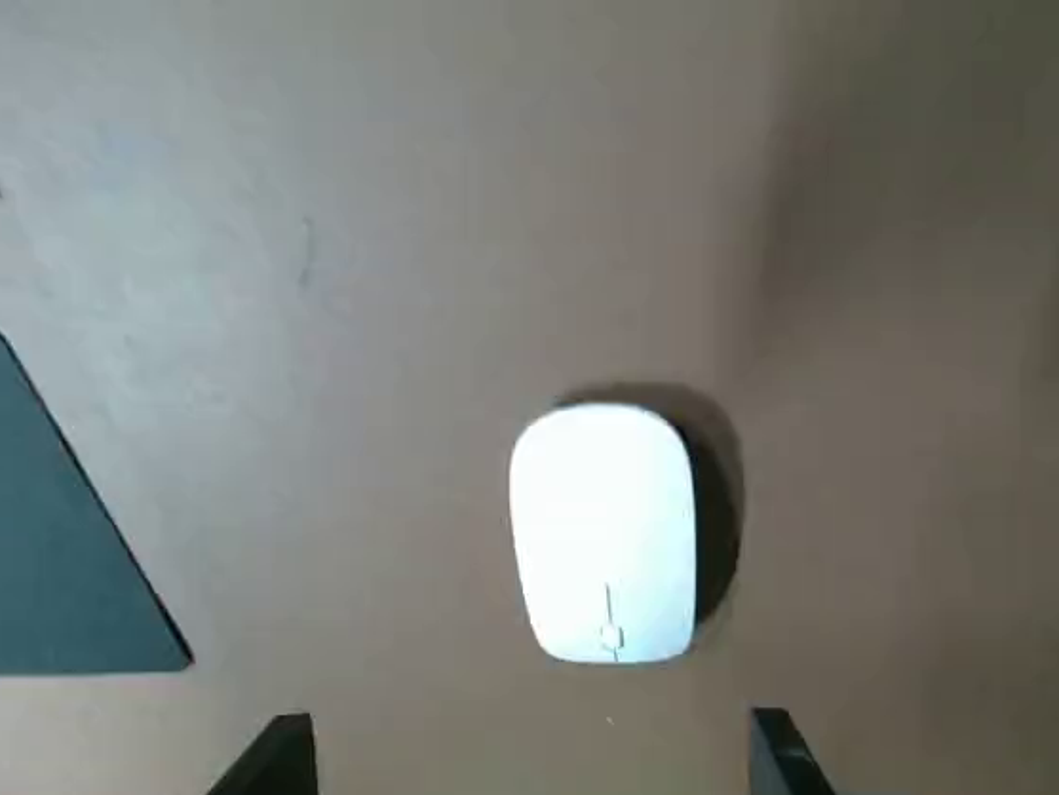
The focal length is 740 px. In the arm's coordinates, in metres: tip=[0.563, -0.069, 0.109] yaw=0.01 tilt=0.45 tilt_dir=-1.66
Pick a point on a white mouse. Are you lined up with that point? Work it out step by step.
White mouse: at (599, 474)
Going straight down, the gripper lands at: (566, 474)
Offset right in the image ≈ 0.011 m
Offset up in the image ≈ 0.000 m
Image right, in the arm's axes = (cos(yaw), sin(yaw)) = (cos(0.01), sin(0.01)) = (1.000, 0.010)
Image up, in the arm's axes = (-sin(yaw), cos(yaw)) = (-0.010, 1.000)
Move = offset right × image right + offset up × image up = 0.011 × (1.000, 0.010) + 0.000 × (-0.010, 1.000) = (0.011, 0.000) m
Goal = tip + move = (0.563, -0.069) + (0.011, 0.000) = (0.574, -0.069) m
Length of the move = √(0.011² + 0.000²) = 0.011 m
Lined up (within 0.02 m)? 0.011 < 0.02, so yes
